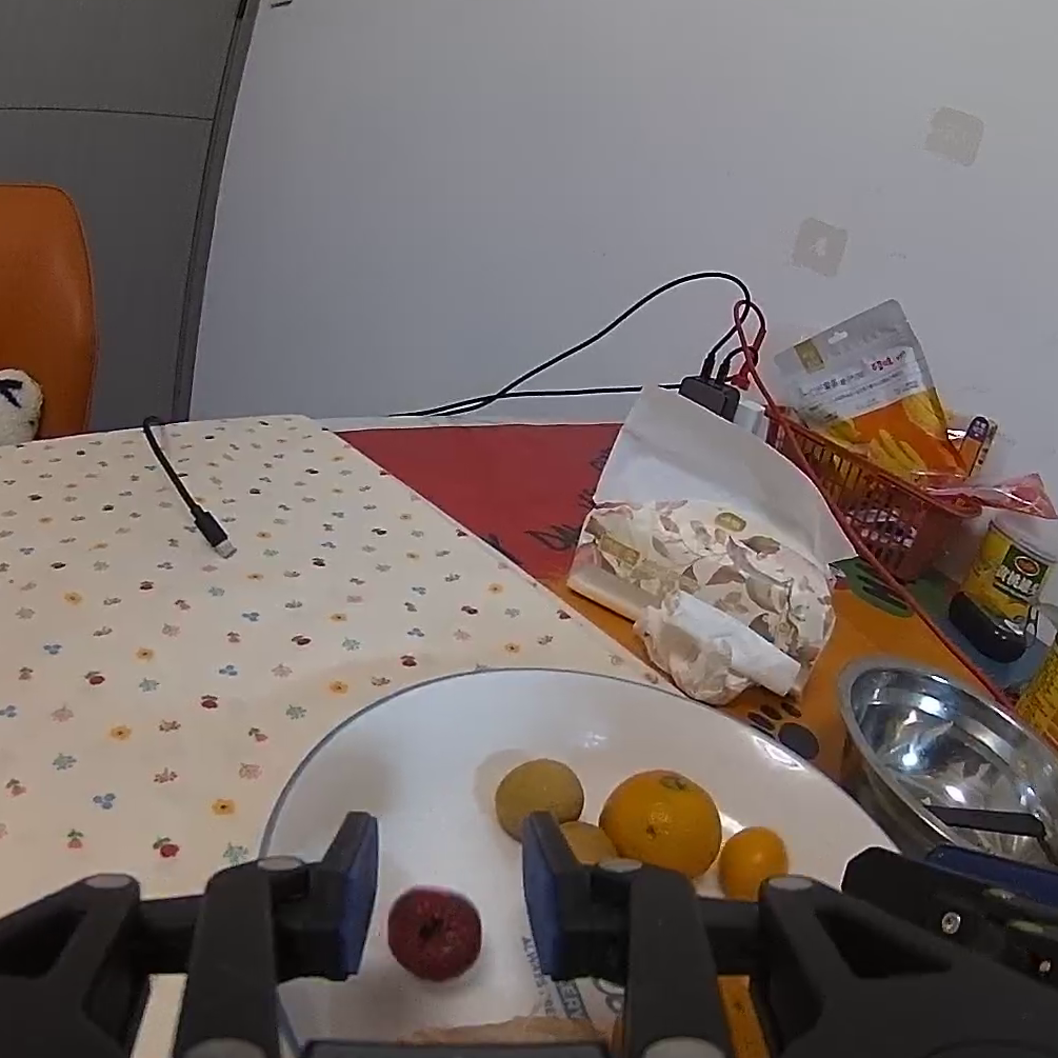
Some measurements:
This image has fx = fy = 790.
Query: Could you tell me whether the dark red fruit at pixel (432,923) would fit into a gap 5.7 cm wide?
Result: Yes
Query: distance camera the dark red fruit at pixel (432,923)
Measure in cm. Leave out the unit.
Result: 18.9
